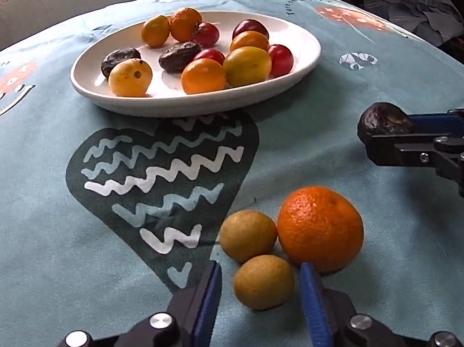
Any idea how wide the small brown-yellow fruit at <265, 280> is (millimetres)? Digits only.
28
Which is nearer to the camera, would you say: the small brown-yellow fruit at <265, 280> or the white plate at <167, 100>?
small brown-yellow fruit
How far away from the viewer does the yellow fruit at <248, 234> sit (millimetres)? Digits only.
134
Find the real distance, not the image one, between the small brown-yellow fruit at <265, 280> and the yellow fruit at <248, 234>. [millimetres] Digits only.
24
